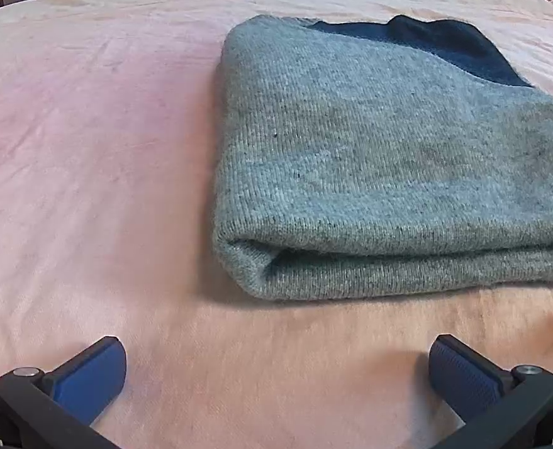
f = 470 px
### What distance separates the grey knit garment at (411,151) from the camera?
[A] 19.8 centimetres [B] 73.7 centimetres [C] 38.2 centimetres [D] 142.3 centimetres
[A]

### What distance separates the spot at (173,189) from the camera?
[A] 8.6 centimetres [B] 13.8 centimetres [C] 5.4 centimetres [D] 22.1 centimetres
[D]

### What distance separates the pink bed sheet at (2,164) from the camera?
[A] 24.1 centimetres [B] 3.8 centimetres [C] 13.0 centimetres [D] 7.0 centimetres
[A]

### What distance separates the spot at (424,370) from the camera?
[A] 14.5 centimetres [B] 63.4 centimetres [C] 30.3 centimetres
[A]

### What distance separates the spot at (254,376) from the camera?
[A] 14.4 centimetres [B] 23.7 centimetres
[A]

